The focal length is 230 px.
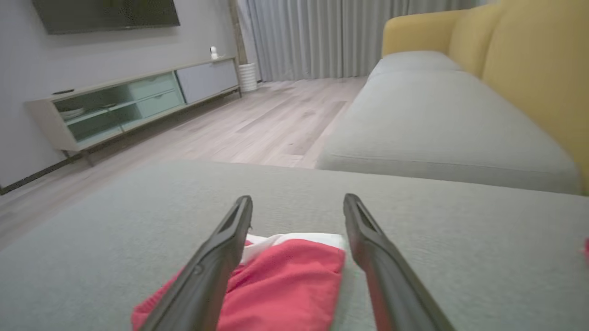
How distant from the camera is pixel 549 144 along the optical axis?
464 millimetres

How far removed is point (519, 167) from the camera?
42.7cm

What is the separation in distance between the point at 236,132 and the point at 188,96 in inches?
32.91

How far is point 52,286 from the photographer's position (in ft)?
0.89

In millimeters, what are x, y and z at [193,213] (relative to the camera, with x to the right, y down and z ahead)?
(-156, 46, 349)

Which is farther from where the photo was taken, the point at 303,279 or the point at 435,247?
the point at 435,247

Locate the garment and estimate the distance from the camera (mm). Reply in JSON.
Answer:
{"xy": [285, 276], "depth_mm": 190}

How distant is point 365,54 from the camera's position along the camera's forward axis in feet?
10.19

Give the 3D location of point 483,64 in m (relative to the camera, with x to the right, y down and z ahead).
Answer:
(0.990, -0.629, 1.148)

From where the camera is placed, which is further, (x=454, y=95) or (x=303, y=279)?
(x=454, y=95)

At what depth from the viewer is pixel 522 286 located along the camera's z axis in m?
0.19

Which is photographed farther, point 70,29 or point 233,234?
point 70,29

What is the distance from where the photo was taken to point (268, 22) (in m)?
3.36

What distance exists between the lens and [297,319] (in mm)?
164

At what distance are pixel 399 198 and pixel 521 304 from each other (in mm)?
168

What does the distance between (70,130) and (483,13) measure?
2698 mm

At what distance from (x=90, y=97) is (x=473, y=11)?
277.6 centimetres

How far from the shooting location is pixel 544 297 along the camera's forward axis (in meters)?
0.18
